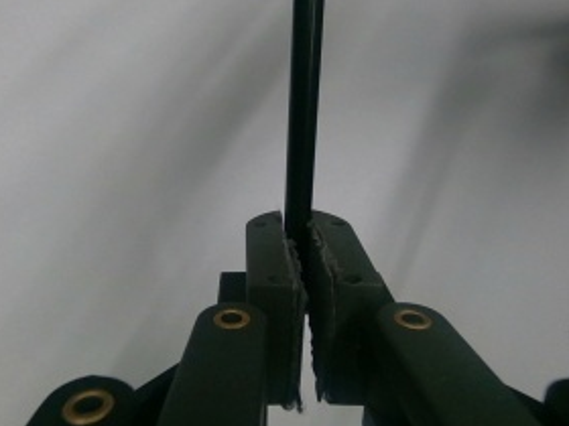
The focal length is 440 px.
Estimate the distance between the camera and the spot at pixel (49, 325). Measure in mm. Relative to the camera, the spot at pixel (49, 325) sits at a depth of 171 mm.
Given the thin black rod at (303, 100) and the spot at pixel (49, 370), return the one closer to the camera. The nearer to the camera, of the thin black rod at (303, 100) and the spot at pixel (49, 370), is the thin black rod at (303, 100).
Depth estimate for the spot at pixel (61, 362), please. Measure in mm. The distance between the camera and the spot at pixel (61, 362) comes out to 165 mm.
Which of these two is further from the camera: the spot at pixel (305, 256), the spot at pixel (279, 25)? Of the spot at pixel (305, 256) and the spot at pixel (279, 25), the camera is farther from the spot at pixel (279, 25).
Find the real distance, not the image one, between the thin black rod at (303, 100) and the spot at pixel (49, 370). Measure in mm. The distance from the thin black rod at (303, 100) to the spot at pixel (49, 370) is 145 mm.
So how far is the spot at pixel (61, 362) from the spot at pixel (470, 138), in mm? distance from the spot at pixel (61, 362) to the spot at pixel (470, 138) is roughly 221 mm
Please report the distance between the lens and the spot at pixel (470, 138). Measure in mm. The spot at pixel (470, 138) sits 240 mm from the camera.
